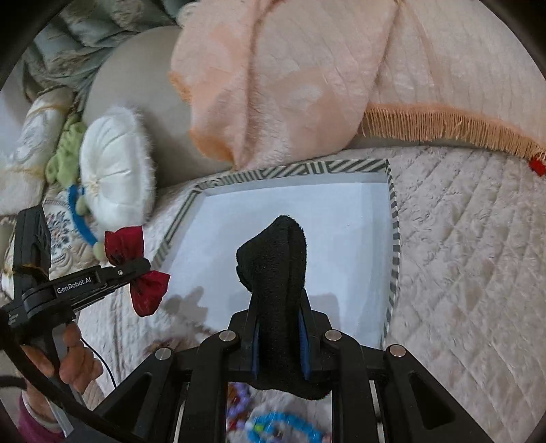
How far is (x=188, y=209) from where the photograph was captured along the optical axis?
363 millimetres

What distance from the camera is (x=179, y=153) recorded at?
46.9 centimetres

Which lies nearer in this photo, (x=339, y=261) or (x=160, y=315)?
(x=339, y=261)

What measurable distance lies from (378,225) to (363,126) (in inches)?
6.04

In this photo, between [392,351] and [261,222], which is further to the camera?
[261,222]

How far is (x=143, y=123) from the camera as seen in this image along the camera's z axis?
394 mm

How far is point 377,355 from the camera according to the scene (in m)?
0.07

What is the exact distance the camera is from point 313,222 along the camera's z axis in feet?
0.82

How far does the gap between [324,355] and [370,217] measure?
7.45 inches

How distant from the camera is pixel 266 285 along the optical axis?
0.303 ft

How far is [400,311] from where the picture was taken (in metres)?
0.16

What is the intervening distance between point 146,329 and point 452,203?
46.9 cm

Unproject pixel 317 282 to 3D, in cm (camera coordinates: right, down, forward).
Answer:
(4.4, 4.1, 20.8)

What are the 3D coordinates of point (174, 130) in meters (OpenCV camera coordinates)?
(-0.240, -0.267, 0.412)

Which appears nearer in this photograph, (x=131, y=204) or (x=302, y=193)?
(x=302, y=193)

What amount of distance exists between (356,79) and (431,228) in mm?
199

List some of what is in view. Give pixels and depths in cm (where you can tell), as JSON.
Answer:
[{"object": "white tray", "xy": [394, 232], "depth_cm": 16.7}, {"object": "green soft toy", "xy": [65, 159]}]

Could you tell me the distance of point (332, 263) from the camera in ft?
0.70
